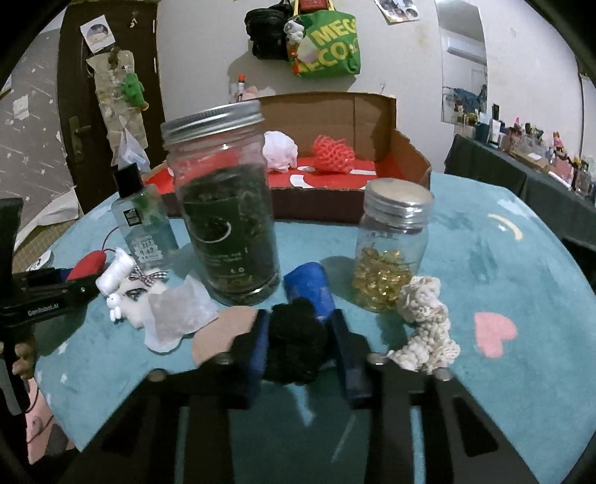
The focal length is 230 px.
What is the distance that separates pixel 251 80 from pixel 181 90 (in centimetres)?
52.3

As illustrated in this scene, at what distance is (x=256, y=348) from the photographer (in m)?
0.085

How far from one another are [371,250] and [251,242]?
0.069 metres

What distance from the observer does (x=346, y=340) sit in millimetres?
90

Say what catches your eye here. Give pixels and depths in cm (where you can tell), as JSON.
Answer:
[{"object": "orange-red mesh puff", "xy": [332, 155]}, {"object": "blue roll", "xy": [311, 290], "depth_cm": 14.2}, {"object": "paper sachet", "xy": [179, 317], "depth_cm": 13.7}, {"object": "cream knitted scrunchie", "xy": [425, 324], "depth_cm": 10.1}, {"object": "black fluffy scrunchie", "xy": [296, 341], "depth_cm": 10.2}]

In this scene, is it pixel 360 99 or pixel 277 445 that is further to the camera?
pixel 360 99

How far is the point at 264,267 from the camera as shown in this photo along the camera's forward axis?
14.7cm

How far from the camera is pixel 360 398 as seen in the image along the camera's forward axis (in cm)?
6.3

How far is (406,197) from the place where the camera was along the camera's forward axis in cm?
10.4

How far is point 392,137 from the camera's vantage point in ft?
1.150

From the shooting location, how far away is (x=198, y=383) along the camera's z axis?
6.3cm

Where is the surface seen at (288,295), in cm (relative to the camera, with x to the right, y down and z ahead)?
(-0.7, 2.5, 15.6)

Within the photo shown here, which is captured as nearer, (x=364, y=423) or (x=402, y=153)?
(x=364, y=423)

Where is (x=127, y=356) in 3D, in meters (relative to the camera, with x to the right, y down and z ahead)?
(-0.123, 0.070, 0.119)

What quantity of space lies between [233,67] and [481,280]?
1462mm

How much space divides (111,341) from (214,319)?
0.099m

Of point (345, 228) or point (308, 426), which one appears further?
point (345, 228)

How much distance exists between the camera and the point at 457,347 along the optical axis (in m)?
0.093
